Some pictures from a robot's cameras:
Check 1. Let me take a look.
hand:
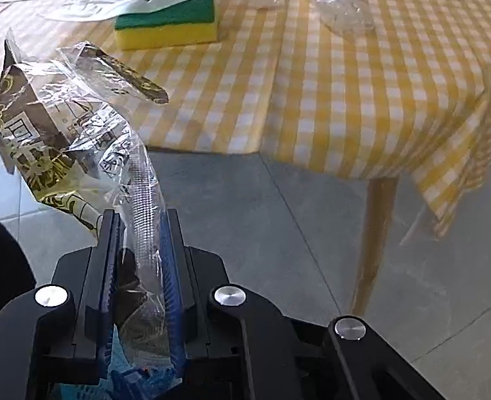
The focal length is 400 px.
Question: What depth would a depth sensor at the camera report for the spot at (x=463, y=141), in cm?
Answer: 30.9

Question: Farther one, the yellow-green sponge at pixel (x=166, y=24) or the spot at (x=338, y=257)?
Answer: spot at (x=338, y=257)

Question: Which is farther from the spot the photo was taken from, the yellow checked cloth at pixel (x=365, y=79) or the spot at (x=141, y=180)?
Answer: yellow checked cloth at pixel (x=365, y=79)

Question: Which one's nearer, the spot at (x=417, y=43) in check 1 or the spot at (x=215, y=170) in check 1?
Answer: spot at (x=417, y=43) in check 1

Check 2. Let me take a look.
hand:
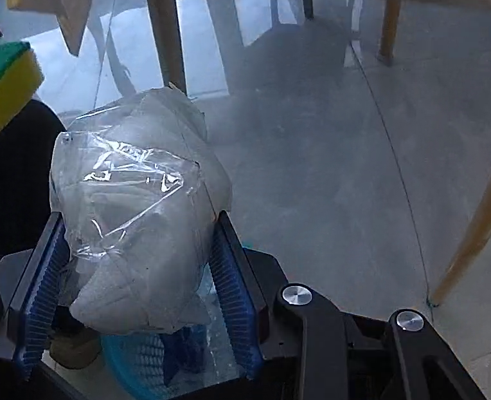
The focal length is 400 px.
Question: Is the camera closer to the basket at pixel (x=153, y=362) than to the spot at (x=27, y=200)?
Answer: no

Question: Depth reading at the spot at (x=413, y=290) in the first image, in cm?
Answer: 94.2

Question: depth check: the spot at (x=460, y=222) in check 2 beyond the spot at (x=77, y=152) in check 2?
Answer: yes

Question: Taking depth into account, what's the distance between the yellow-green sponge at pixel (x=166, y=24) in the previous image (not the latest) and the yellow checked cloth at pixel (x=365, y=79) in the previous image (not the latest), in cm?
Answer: 17.3

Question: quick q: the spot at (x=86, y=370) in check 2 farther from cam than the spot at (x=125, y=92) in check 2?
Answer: no

